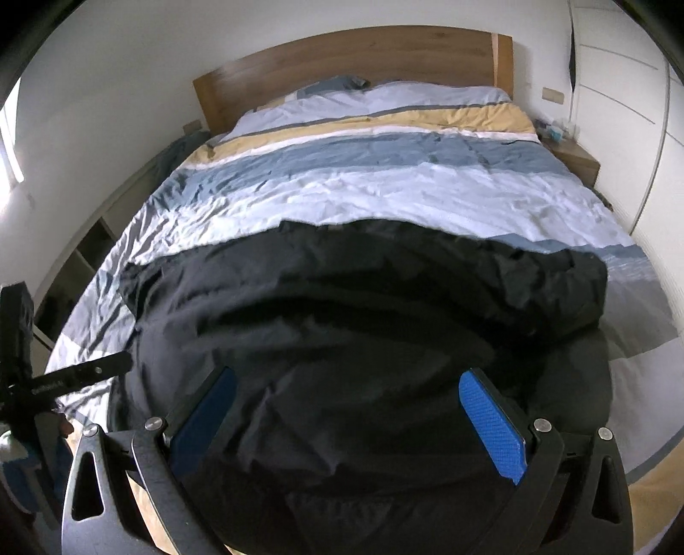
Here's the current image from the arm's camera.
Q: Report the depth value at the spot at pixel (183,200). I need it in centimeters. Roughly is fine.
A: about 80 centimeters
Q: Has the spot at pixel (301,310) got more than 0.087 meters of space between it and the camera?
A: yes
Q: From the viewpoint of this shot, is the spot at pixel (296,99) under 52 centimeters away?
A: no
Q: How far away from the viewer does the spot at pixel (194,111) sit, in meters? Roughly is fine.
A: about 1.24 meters
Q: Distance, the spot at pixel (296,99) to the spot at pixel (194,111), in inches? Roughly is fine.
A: about 32 inches
